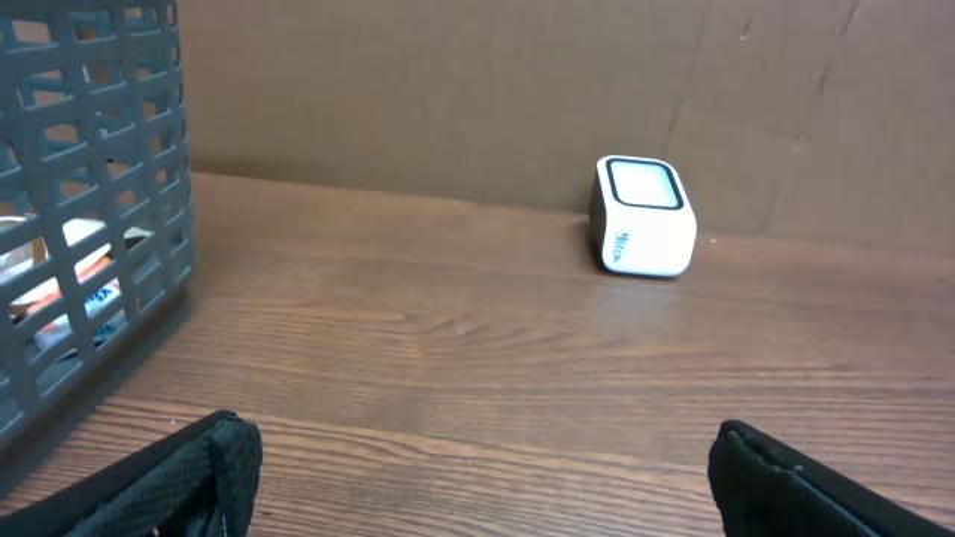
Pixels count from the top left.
What is the two-direction offset between the gripper axis and the grey gridded bin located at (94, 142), in meters?
0.191 left, 0.024 up
Estimate how much forward motion is left before the fingertips come level with the grey gridded bin. (in meters) Digits only.
0.171
